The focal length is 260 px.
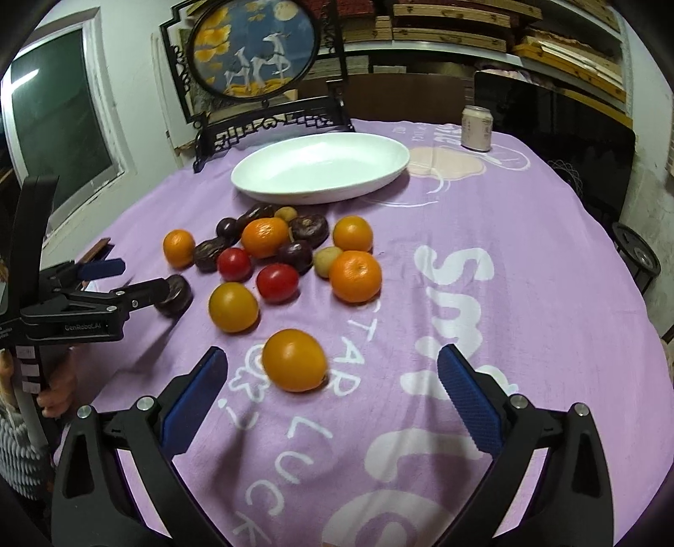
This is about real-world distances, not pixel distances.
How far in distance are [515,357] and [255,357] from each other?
17.3 cm

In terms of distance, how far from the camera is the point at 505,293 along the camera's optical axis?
169 millimetres

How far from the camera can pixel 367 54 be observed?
2.954 ft

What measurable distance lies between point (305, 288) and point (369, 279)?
0.183 ft

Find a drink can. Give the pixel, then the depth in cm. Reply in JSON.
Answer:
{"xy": [476, 128], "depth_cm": 38.5}

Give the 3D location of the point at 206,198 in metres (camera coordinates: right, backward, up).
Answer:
(-0.198, -0.358, 0.120)

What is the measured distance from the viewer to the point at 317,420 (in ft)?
0.42

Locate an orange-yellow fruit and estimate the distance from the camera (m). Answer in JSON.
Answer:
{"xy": [295, 360], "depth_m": 0.129}

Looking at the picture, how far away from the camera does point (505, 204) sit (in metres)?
0.26

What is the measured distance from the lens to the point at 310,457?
0.11 metres

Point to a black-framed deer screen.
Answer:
[253,55]

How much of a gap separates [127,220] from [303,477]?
1.723 feet

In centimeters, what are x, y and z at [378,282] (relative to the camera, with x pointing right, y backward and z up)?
(3.2, -18.0, -0.5)

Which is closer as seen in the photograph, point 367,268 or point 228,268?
point 367,268

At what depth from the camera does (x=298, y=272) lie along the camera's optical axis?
0.22 metres

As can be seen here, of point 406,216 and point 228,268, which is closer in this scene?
point 228,268

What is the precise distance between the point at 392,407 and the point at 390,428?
0.043 feet

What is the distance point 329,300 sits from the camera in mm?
194

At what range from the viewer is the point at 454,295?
7.03 inches

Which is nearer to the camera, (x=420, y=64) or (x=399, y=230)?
(x=399, y=230)
